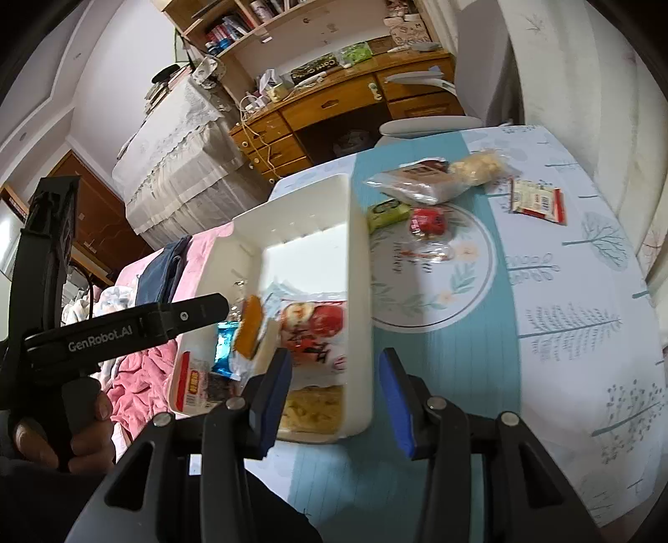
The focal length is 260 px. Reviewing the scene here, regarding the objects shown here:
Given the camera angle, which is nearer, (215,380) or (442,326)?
(442,326)

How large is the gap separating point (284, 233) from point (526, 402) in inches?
16.09

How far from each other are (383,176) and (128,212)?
2.475 metres

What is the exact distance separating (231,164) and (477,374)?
4.983 feet

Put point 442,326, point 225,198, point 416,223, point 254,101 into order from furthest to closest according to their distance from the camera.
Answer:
point 225,198 > point 254,101 > point 416,223 > point 442,326

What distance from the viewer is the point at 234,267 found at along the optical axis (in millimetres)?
414

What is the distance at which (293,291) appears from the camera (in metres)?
0.363

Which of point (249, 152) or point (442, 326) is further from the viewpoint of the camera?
point (249, 152)

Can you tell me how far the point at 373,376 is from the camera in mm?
251

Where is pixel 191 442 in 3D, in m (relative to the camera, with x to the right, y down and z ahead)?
(-0.047, 0.051, 0.063)

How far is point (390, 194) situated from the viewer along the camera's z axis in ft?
1.015

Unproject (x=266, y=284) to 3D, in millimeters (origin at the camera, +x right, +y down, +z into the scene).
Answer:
(-109, -6, 400)

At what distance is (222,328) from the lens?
32.7cm

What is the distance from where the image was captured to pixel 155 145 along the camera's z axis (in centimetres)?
122.8

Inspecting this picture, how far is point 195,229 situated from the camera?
1.675 m

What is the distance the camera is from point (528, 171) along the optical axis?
0.285m

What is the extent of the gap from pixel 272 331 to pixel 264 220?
0.233m

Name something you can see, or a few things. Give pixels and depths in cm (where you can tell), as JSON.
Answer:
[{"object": "red-and-white sachet", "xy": [539, 201], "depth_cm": 24.3}, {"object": "clear bag", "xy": [422, 184]}, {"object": "pale cookie bag", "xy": [480, 167], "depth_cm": 28.6}, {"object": "orange-topped packet", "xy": [251, 330], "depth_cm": 21.7}, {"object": "white bin", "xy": [359, 293], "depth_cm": 24.8}, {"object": "green packet", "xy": [386, 213], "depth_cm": 34.2}]
